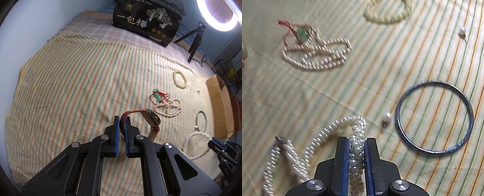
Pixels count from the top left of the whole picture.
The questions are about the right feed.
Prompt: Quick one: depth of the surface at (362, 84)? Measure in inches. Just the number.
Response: 8.2

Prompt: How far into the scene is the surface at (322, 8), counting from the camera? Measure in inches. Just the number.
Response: 10.6

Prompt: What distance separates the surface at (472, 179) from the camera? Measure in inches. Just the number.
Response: 6.1

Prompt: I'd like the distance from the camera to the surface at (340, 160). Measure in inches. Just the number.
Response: 3.8

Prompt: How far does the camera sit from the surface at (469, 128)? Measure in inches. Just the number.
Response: 6.8

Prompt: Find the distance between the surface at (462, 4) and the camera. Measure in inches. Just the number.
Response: 9.6

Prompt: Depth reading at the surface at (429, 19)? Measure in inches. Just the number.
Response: 9.4

